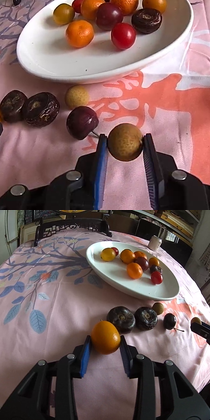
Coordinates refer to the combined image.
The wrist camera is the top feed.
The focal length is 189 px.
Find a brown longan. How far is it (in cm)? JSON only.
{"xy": [125, 142], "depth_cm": 11.2}
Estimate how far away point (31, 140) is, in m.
0.178
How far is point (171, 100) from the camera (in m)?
0.183
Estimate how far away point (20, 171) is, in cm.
15.6
